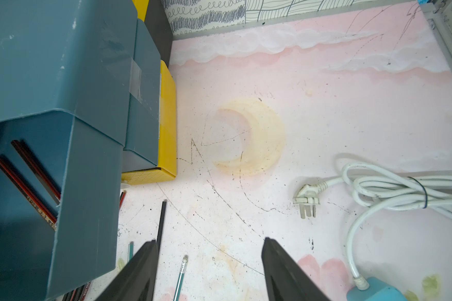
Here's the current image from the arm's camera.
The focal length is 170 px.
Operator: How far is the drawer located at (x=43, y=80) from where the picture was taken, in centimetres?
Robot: roughly 13.7 centimetres
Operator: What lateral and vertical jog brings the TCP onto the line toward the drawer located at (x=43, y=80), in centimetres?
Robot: left by 13.1 centimetres, up by 7.3 centimetres
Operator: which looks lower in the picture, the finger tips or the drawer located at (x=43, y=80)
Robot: the finger tips
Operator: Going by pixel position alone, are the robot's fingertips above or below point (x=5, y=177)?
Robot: below
